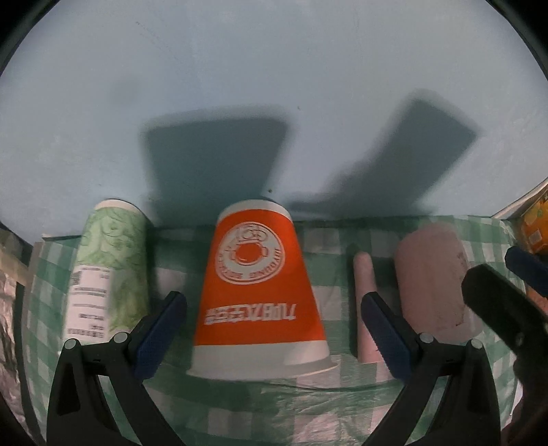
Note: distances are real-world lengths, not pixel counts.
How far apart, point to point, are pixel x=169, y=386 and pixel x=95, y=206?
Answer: Around 0.159 meters, point to point.
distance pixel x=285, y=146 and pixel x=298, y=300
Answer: About 0.077 meters, straight-line.
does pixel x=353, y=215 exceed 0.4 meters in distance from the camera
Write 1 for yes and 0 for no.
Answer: 0
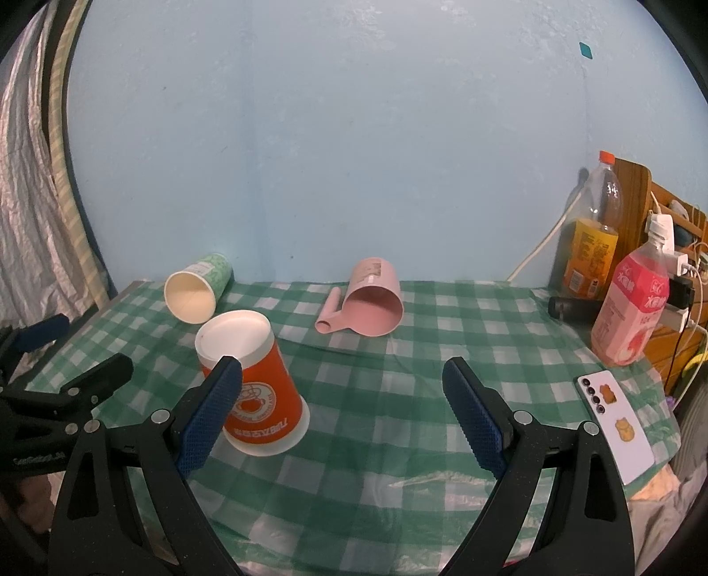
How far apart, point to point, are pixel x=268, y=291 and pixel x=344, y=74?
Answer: Around 0.362 meters, point to point.
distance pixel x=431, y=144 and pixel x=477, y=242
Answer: About 0.170 meters, straight-line.
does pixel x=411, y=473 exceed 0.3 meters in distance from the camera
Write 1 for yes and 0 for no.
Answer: 0
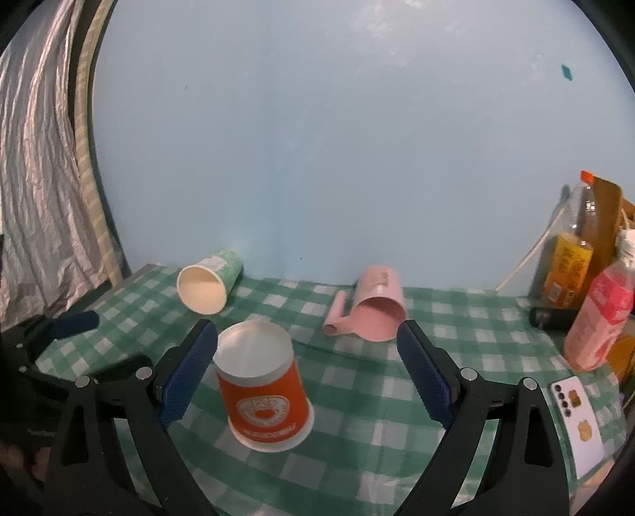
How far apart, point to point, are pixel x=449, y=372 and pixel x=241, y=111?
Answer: Around 0.430 meters, point to point.
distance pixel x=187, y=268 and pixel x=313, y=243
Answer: About 0.211 meters, straight-line.
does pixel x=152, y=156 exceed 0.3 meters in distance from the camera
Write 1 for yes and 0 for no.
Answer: 1
